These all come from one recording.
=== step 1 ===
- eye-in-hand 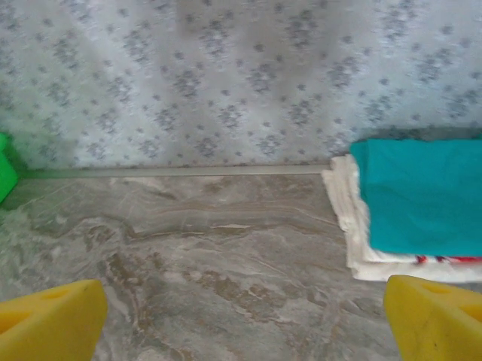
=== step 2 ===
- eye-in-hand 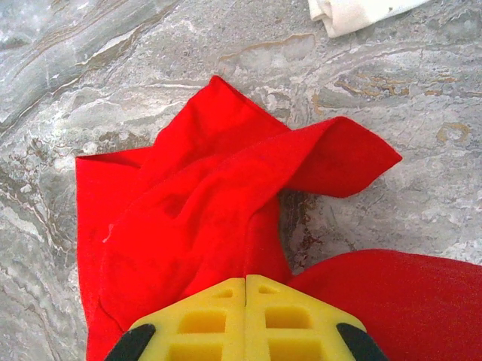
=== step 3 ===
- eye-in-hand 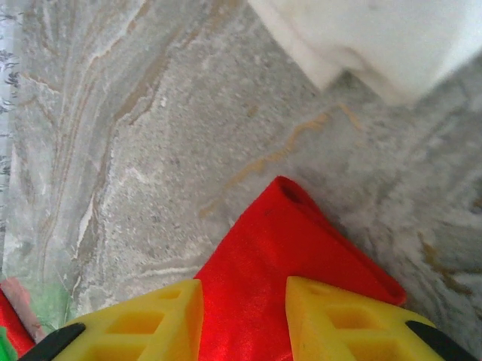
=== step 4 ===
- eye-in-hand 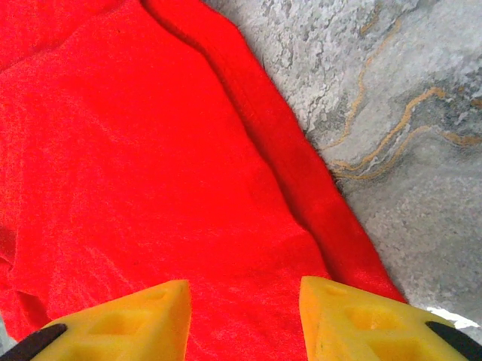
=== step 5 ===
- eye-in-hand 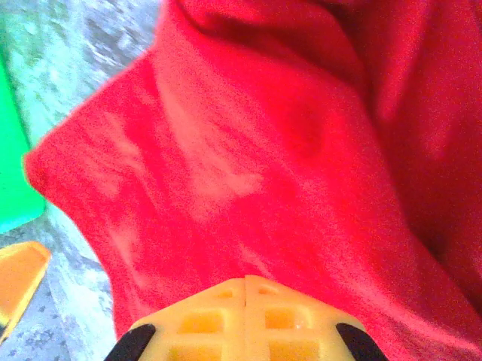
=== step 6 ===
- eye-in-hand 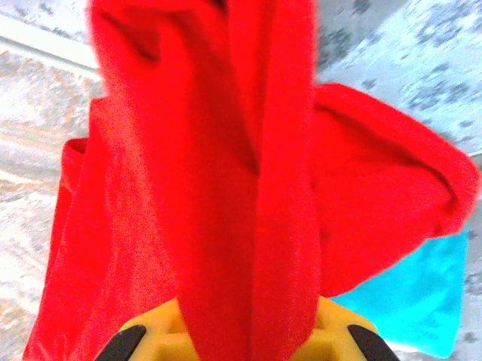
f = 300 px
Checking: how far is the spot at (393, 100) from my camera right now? 28 centimeters
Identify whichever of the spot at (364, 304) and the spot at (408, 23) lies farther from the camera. the spot at (364, 304)
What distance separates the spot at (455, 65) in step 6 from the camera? 22 centimeters
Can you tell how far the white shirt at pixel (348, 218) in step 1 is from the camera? 42 centimeters
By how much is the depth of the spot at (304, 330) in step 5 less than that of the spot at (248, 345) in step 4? 8 centimeters
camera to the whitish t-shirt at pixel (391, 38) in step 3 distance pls 5 centimeters
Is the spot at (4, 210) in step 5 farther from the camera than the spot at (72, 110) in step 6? yep
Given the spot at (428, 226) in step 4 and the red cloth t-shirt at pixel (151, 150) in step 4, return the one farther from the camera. the red cloth t-shirt at pixel (151, 150) in step 4
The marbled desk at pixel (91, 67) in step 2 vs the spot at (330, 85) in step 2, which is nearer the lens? the spot at (330, 85) in step 2
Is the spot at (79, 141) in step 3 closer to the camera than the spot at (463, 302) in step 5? nope
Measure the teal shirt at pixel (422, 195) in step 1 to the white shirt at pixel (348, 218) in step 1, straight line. 10 centimeters
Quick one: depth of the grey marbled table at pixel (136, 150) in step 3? 13 centimeters
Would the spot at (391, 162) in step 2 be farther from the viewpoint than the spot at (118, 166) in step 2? nope
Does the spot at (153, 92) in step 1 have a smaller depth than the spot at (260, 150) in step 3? nope
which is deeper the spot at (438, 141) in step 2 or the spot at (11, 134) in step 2 the spot at (11, 134) in step 2
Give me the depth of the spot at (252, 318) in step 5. 7 centimeters
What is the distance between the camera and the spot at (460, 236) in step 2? 15 centimeters
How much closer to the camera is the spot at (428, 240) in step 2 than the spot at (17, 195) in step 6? 8 centimeters
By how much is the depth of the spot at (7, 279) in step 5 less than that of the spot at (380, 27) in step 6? 4 centimeters
